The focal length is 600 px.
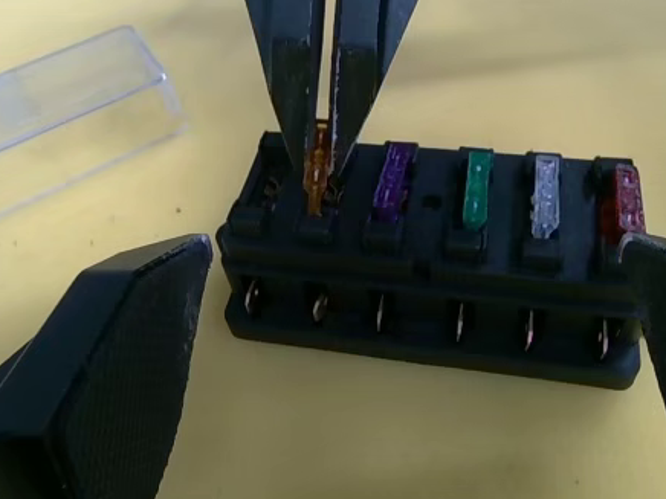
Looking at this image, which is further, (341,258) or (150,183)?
(150,183)

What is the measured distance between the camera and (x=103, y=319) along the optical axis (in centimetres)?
6.9

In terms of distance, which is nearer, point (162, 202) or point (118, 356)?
point (118, 356)

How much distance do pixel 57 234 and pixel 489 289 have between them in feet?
0.412

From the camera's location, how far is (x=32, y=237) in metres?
0.180

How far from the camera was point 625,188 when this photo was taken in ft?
0.428

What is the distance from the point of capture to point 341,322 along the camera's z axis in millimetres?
149

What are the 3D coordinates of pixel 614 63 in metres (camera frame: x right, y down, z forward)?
(0.101, -0.067, 0.208)

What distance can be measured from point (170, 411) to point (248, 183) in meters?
0.073

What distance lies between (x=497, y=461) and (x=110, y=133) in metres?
0.155

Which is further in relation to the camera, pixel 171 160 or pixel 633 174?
pixel 171 160

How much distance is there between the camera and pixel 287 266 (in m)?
0.140

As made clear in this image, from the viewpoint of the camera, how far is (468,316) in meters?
0.143

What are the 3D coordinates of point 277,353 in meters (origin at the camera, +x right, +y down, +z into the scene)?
(-0.014, 0.026, 0.154)

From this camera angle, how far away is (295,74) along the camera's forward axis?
121 mm

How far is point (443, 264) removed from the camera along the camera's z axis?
131 mm

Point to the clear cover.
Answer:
(16, 153)

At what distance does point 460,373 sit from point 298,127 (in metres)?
0.070
